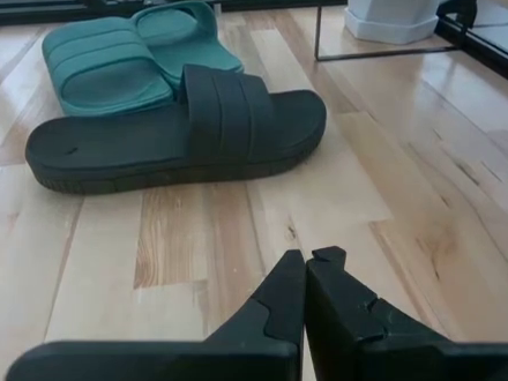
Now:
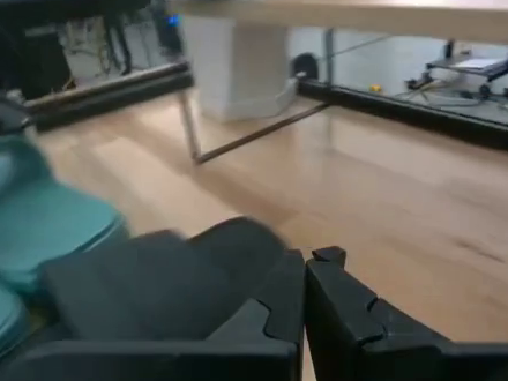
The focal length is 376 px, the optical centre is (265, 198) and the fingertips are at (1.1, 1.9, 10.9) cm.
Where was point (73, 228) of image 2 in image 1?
[213, 65]
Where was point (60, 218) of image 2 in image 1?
[209, 59]
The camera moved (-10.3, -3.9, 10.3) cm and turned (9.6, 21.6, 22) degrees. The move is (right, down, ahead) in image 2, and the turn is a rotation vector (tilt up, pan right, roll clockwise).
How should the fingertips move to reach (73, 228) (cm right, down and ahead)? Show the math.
Same point in image 1: (213, 65)
Lens distortion: small
Without the rotation = (213, 65) rotated by (-9.6, -21.6, -22) degrees = (19, 178)
Disparity in x = 19 − 73 = -54 px
Pixels from centre = 19 − 265 = -246 px
Depth = (focal length × move right − pixels from centre × move ahead) / disparity = (376 × (-10.3) − (-246) × 10.3) / (-54) = (-3872.8 − (-2533.8)) / (-54) = -1339 / (-54) = 24.8 cm
Right of the camera = (x − centre x) × depth / focal length = (73 − 265) × 24.8 / 376 = -12.7 cm
Down from the camera = (y − centre y) × depth / focal length = (228 − 198) × 24.8 / 376 = 2.0 cm
From the fingertips = (right, down, depth) − fingertips = (-12.7, 2.0, 24.8) − (1.1, 1.9, 10.9) = (-13.8, 0.1, 13.9) cm
If I closed now, would that point be between the fingertips? no
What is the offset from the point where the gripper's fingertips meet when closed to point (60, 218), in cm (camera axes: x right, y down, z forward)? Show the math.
Same point in image 1: (209, 59)
Lens distortion: small
Without the rotation = (209, 59) rotated by (-9.6, -21.6, -22) degrees = (12, 173)
Disparity in x = 12 − 60 = -48 px
Pixels from centre = 12 − 265 = -253 px
Depth = (focal length × move right − pixels from centre × move ahead) / disparity = (376 × (-10.3) − (-253) × 10.3) / (-48) = (-3872.8 − (-2605.9)) / (-48) = -1266.9 / (-48) = 26.4 cm
Right of the camera = (x − centre x) × depth / focal length = (60 − 265) × 26.4 / 376 = -14.4 cm
Down from the camera = (y − centre y) × depth / focal length = (218 − 198) × 26.4 / 376 = 1.4 cm
From the fingertips = (right, down, depth) − fingertips = (-14.4, 1.4, 26.4) − (1.1, 1.9, 10.9) = (-15.5, -0.5, 15.5) cm
If I closed now, would that point be between the fingertips? no
